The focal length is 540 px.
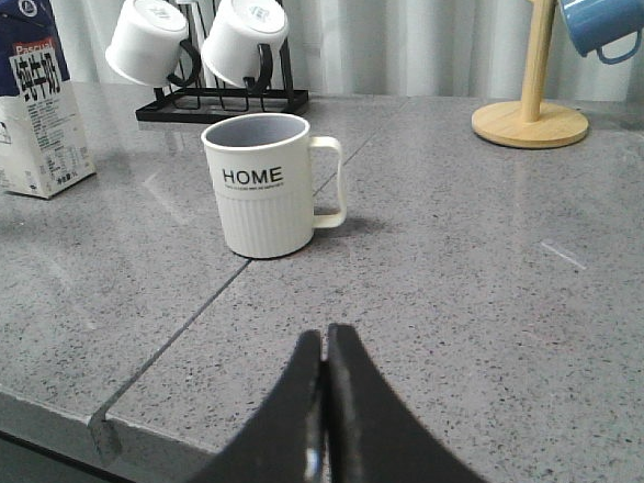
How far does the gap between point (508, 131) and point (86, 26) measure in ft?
2.624

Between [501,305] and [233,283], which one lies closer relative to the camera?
[501,305]

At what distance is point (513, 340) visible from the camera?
334 millimetres

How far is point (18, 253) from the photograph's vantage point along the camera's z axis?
480 millimetres

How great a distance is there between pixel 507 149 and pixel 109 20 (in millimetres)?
739

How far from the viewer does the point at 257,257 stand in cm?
43.5

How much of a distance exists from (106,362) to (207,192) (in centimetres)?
24.1

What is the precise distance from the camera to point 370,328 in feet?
1.166

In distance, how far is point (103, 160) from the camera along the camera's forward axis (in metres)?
0.654

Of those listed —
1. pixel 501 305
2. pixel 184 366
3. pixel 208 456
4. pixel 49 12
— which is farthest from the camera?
pixel 49 12

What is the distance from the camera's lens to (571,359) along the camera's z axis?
31.8 cm

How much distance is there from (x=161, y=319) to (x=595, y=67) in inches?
24.71

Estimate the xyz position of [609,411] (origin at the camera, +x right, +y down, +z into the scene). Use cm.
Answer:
(14.9, 8.8, 28.5)

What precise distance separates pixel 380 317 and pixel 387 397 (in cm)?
28.0

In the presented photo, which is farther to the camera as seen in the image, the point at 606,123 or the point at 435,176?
the point at 606,123

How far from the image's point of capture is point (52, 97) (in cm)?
54.4

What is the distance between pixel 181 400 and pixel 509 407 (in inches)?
7.19

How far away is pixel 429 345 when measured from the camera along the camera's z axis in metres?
0.338

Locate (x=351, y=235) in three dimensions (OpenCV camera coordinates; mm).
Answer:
(25, -5, 458)

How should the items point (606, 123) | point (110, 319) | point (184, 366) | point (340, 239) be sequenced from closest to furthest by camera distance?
point (184, 366)
point (110, 319)
point (340, 239)
point (606, 123)

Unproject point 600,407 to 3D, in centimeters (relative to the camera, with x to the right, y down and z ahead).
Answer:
(14.6, 8.7, 28.8)

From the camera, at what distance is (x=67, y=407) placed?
32.0 cm

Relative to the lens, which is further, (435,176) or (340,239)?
(435,176)
